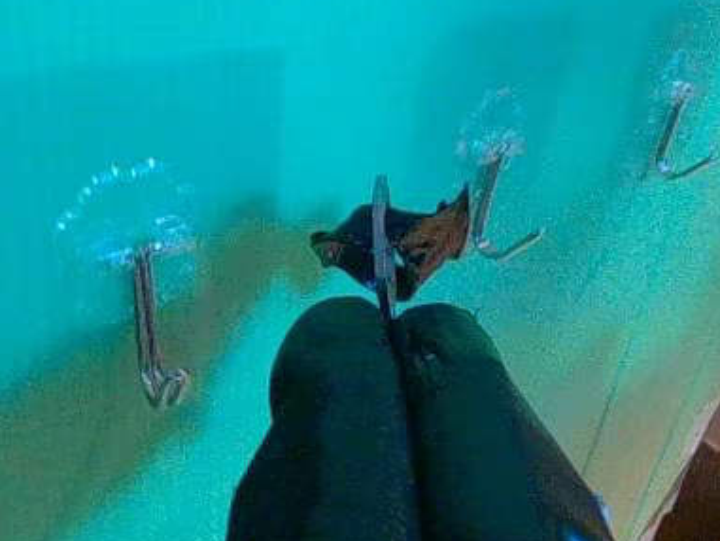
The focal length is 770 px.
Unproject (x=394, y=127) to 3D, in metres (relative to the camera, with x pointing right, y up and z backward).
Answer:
(0.006, 0.025, -0.137)

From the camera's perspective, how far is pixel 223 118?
110mm

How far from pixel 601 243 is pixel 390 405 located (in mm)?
183

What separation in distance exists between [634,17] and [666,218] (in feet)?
0.35

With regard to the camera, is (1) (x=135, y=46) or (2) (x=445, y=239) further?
(2) (x=445, y=239)

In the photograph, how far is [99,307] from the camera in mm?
108

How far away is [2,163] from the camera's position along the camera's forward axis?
0.09 m

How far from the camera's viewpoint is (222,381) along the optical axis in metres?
0.13

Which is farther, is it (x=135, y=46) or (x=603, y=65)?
(x=603, y=65)

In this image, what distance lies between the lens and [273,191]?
0.399 feet

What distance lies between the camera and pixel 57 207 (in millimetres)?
98

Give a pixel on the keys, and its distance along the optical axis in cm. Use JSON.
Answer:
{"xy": [382, 241], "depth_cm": 11.2}

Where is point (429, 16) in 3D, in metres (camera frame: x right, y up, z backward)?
(0.012, 0.044, -0.133)

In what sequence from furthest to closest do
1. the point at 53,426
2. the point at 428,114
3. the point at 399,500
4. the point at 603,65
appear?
the point at 603,65 → the point at 428,114 → the point at 53,426 → the point at 399,500

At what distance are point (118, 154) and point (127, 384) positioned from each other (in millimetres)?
38

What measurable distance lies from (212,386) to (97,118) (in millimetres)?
53

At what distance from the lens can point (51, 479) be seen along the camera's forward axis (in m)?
0.12

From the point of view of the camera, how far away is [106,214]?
0.10 metres
